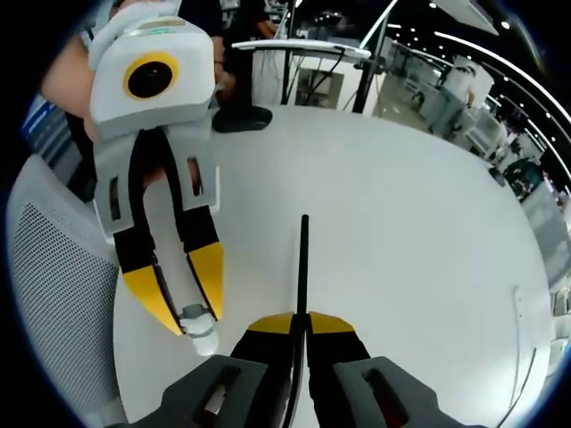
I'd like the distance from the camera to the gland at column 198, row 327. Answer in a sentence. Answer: Relative to the camera, the gland at column 198, row 327 sits at a depth of 3.5 in.
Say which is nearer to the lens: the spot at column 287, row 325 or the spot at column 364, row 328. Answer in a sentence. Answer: In this photo, of the spot at column 287, row 325 and the spot at column 364, row 328, the one closer to the camera is the spot at column 287, row 325.
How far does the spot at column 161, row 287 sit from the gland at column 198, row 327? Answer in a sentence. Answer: The gland at column 198, row 327 and the spot at column 161, row 287 sit about 1.2 in from each other.
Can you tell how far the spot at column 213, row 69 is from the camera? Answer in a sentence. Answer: The range from the camera to the spot at column 213, row 69 is 2.8 in.
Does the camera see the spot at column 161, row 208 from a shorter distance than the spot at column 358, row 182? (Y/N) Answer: Y
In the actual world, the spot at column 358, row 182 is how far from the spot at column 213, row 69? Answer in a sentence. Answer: The estimated distance from the spot at column 213, row 69 to the spot at column 358, row 182 is 7.8 in.
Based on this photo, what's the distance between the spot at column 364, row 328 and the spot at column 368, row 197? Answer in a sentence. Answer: The segment joining the spot at column 364, row 328 and the spot at column 368, row 197 has a length of 5.7 in.
